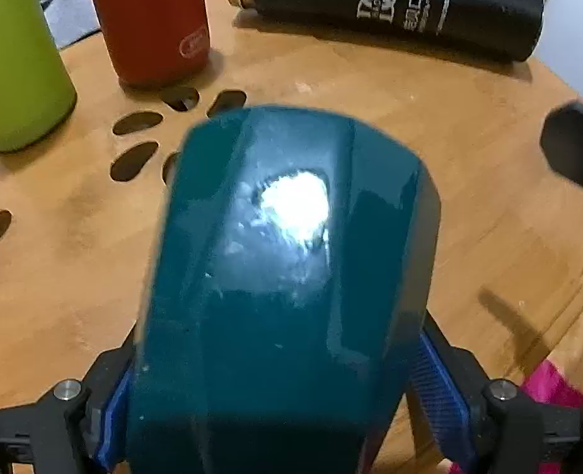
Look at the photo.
### Measure the straight-line distance from point (306, 120) to the dark teal faceted cup located at (282, 310). Measure in cm. Digits only.
3.8

### At what distance from the camera does the round wooden table located at (36, 285) appear? Measure in cm. Digits only.
13.4

### is the dark teal faceted cup located at (282, 310) closer than 12 cm to the camera
Yes

